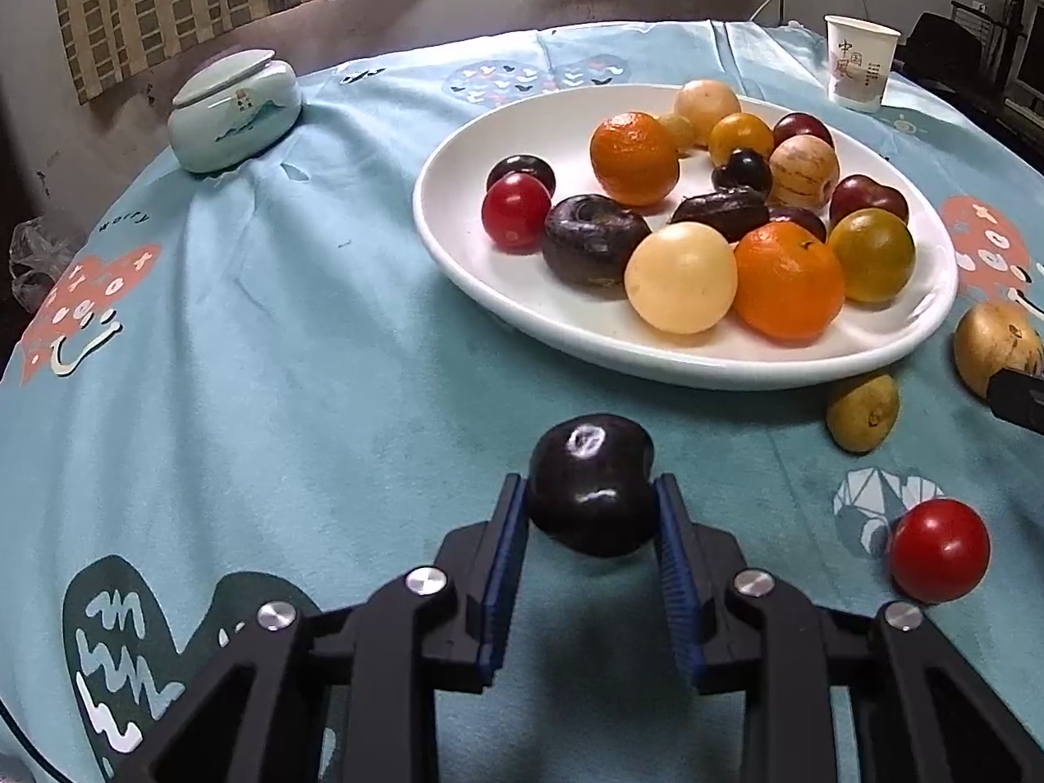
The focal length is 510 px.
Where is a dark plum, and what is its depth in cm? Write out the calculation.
Pixel: (592, 485)
Opposite edges: (527, 491), (652, 482)
Span in pixels = sqrt((652 - 527)^2 + (491 - 482)^2) = 125 px
Physical span: about 2.9 cm
Depth = focal length * physical span / span in pixels = 510 * 2.9 / 125 = 11.8 cm
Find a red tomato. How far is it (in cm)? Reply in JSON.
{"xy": [938, 550], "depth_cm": 10.7}
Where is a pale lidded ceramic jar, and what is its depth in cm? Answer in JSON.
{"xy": [231, 109], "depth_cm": 30.6}
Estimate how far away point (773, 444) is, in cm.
15.8
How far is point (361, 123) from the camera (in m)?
0.34
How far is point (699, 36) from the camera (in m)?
0.49
